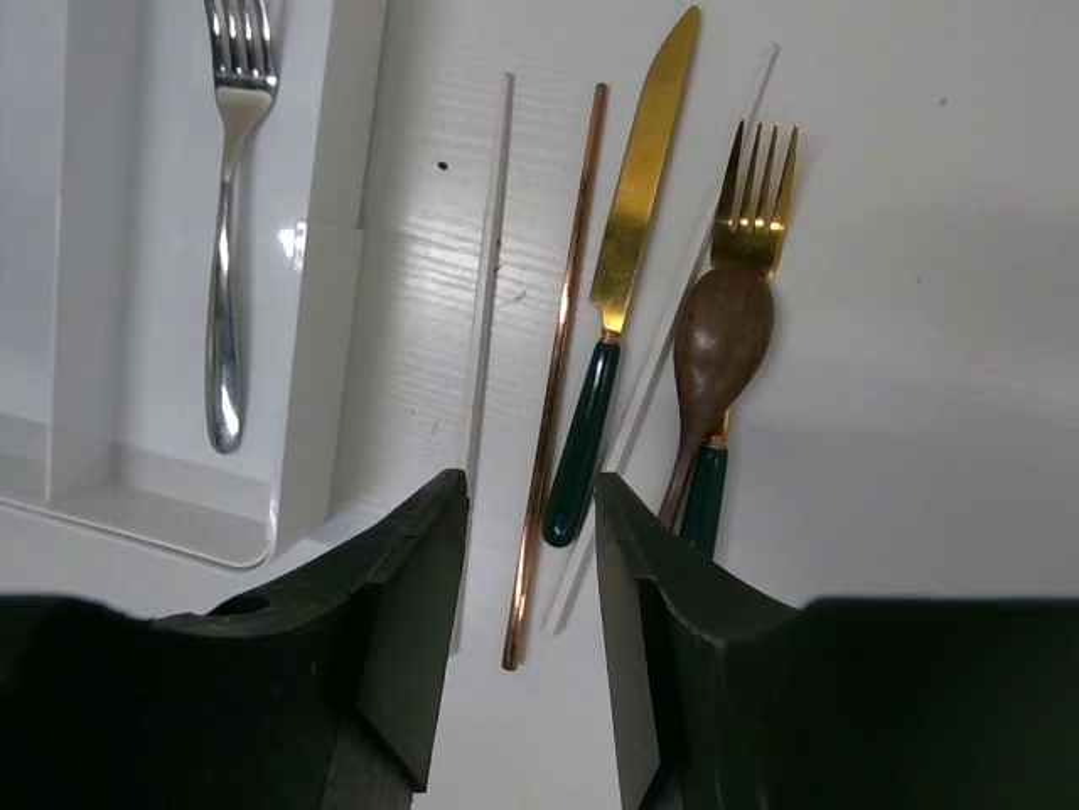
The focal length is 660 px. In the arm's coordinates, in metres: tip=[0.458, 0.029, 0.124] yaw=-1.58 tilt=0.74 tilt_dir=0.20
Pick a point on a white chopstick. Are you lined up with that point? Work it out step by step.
White chopstick: pixel (616, 459)
Going straight down, the gripper lands at: (588, 413)
Gap right in the picture ≈ 0.010 m
Gap up in the picture ≈ -0.019 m
Picture right, in the arm's axes = (cos(yaw), sin(yaw)) = (cos(-1.58), sin(-1.58)) = (-0.009, -1.000)
Picture up, in the arm's axes = (-sin(yaw), cos(yaw)) = (1.000, -0.009)
Move = gap right × picture right + gap up × picture up = 0.010 × (-0.009, -1.000) + (-0.019) × (1.000, -0.009) = (-0.019, -0.010) m
New position = tip + move = (0.458, 0.029) + (-0.019, -0.010) = (0.439, 0.019) m
Length of the move = √((-0.019)² + (-0.010)²) = 0.021 m
Lined up (within 0.02 m)? 0.021 ≥ 0.02, so no
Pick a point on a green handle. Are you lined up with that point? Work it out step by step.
Green handle: pixel (570, 490)
Going straight down, the gripper lands at: (588, 413)
Gap right in the picture ≈ -0.007 m
Gap up in the picture ≈ -0.030 m
Picture right, in the arm's axes = (cos(yaw), sin(yaw)) = (cos(-1.58), sin(-1.58)) = (-0.009, -1.000)
Picture up, in the arm's axes = (-sin(yaw), cos(yaw)) = (1.000, -0.009)
Move = gap right × picture right + gap up × picture up = -0.007 × (-0.009, -1.000) + (-0.030) × (1.000, -0.009) = (-0.030, 0.007) m
New position = tip + move = (0.458, 0.029) + (-0.030, 0.007) = (0.428, 0.036) m
Length of the move = √((-0.030)² + 0.007²) = 0.031 m
Lined up (within 0.02 m)? 0.031 ≥ 0.02, so no
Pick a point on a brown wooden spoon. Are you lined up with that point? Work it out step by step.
Brown wooden spoon: pixel (725, 321)
Going straight down, the gripper lands at: (588, 413)
Gap right in the picture ≈ 0.048 m
Gap up in the picture ≈ 0.034 m
Picture right, in the arm's axes = (cos(yaw), sin(yaw)) = (cos(-1.58), sin(-1.58)) = (-0.009, -1.000)
Picture up, in the arm's axes = (-sin(yaw), cos(yaw)) = (1.000, -0.009)
Move = gap right × picture right + gap up × picture up = 0.048 × (-0.009, -1.000) + 0.034 × (1.000, -0.009) = (0.034, -0.048) m
New position = tip + move = (0.458, 0.029) + (0.034, -0.048) = (0.492, -0.019) m
Length of the move = √(0.034² + (-0.048)²) = 0.059 m
Lined up (within 0.02 m)? 0.059 ≥ 0.02, so no
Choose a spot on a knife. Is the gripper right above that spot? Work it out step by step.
Knife: pixel (661, 97)
Going straight down, the gripper lands at: (588, 413)
Gap right in the picture ≈ 0.024 m
Gap up in the picture ≈ 0.110 m
Picture right, in the arm's axes = (cos(yaw), sin(yaw)) = (cos(-1.58), sin(-1.58)) = (-0.009, -1.000)
Picture up, in the arm's axes = (-sin(yaw), cos(yaw)) = (1.000, -0.009)
Move = gap right × picture right + gap up × picture up = 0.024 × (-0.009, -1.000) + 0.110 × (1.000, -0.009) = (0.110, -0.025) m
New position = tip + move = (0.458, 0.029) + (0.110, -0.025) = (0.568, 0.004) m
Length of the move = √(0.110² + (-0.025)²) = 0.113 m
Lined up (within 0.02 m)? 0.113 ≥ 0.02, so no
